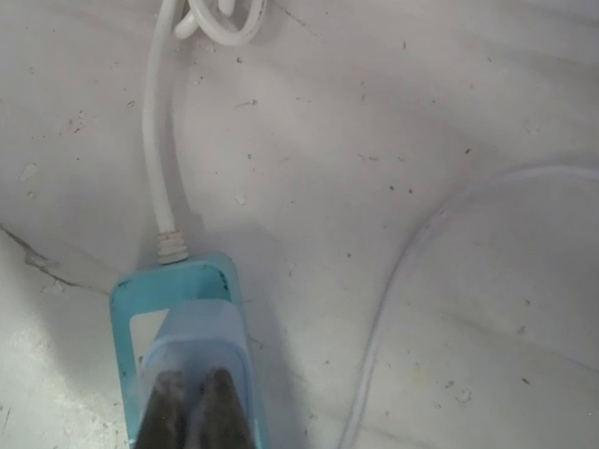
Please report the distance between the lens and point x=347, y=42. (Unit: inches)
Around 7.5 in
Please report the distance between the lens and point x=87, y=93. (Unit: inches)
Around 7.0 in
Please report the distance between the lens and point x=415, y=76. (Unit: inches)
Around 7.6 in
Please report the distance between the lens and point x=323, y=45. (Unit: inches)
Around 7.4 in
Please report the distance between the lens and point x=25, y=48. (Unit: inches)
Around 6.9 in
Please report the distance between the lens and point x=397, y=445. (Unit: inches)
Around 7.6 in
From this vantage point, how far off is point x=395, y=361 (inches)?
Around 7.6 in
